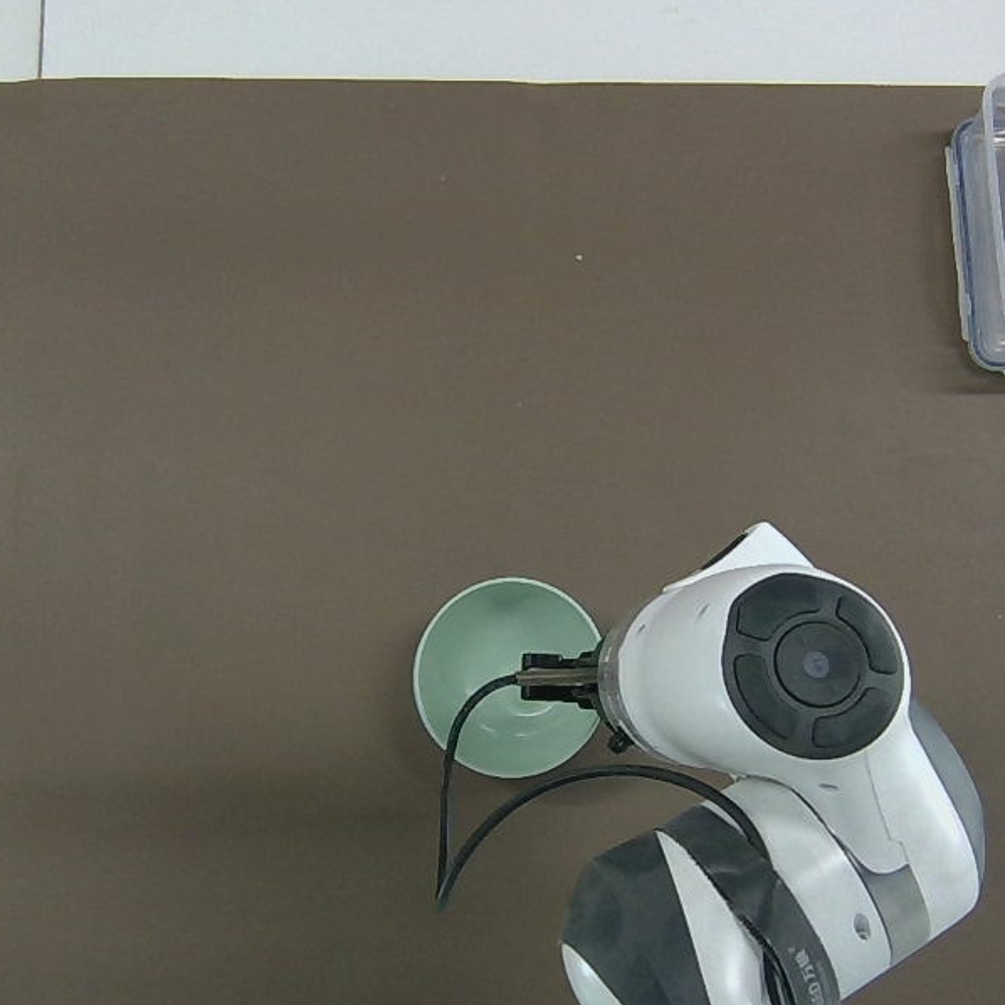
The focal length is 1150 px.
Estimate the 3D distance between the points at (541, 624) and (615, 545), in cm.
9.1
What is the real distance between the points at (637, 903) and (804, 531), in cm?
47.6
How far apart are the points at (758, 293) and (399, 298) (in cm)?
27.6
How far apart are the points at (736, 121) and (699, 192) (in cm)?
6.3
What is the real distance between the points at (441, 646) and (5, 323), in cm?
42.1
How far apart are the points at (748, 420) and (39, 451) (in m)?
0.536
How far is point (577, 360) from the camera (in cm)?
87.6
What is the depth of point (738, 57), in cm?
90.7
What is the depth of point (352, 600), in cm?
85.3
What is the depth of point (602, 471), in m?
0.871
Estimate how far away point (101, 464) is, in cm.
87.3
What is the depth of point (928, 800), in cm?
44.8
